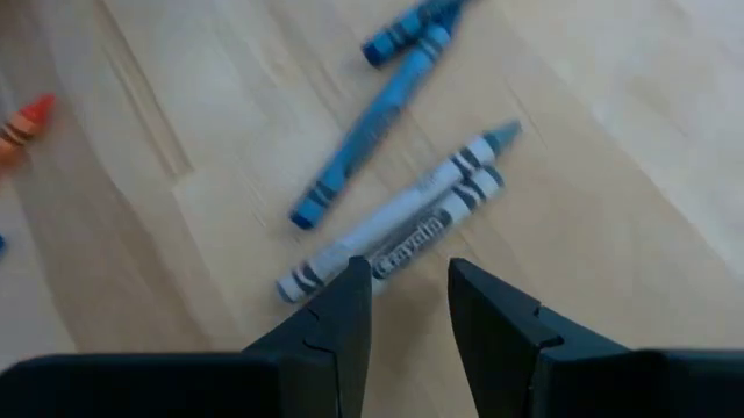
remaining stroke from fingertips to the blue crayon at pixel x=370, y=128: 0.030 metres
the orange crayon at pixel x=27, y=122 approach depth from the fingertips: 0.053 metres
offset from gripper axis to the orange crayon at pixel x=27, y=122: 0.149 metres left, 0.036 metres up
